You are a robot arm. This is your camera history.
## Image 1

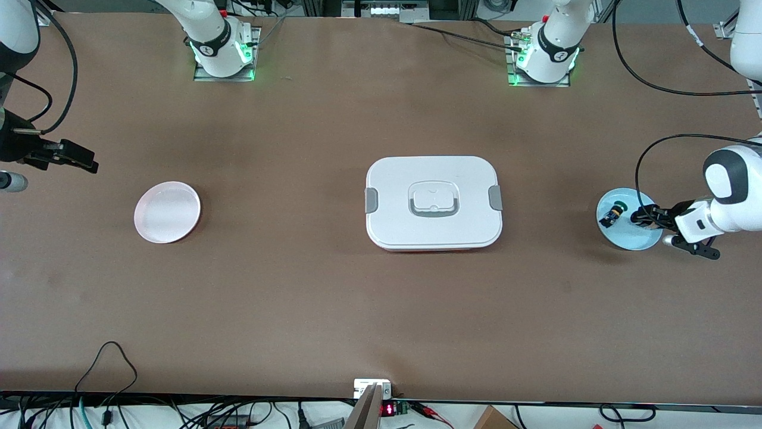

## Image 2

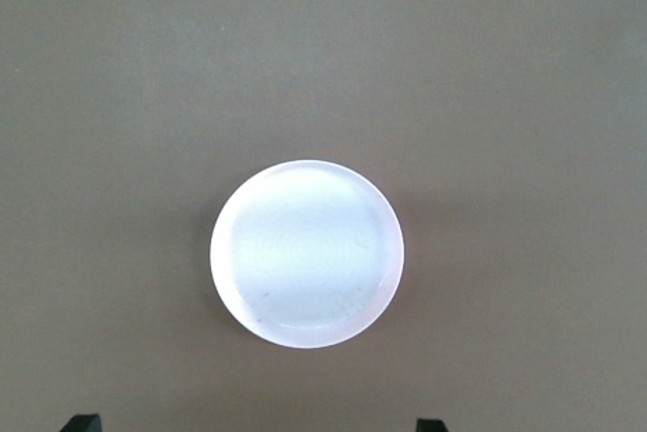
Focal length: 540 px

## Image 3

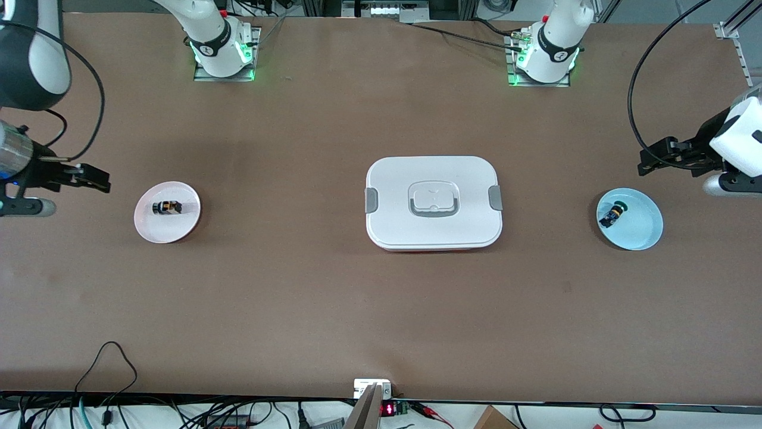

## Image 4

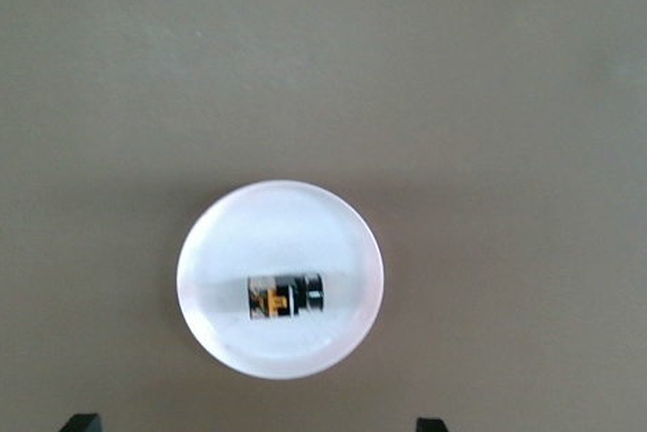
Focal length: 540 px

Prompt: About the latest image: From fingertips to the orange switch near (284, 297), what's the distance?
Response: roughly 30.1 cm

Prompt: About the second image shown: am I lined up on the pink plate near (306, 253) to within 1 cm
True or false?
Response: false

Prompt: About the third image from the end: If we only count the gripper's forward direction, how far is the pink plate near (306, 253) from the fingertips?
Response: Something like 36.4 cm.

